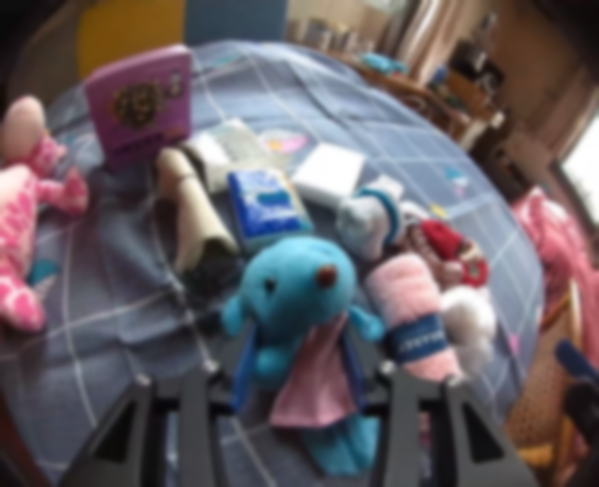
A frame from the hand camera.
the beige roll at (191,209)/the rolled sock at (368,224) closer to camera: the beige roll
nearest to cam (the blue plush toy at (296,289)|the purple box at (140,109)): the blue plush toy
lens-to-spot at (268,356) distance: 99 mm
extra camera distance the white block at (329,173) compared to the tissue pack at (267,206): 41 mm
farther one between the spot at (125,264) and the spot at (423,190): the spot at (423,190)
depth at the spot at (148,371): 107 mm
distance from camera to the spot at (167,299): 136 mm
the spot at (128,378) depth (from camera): 101 mm
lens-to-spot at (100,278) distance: 120 mm
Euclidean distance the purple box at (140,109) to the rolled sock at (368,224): 227 mm
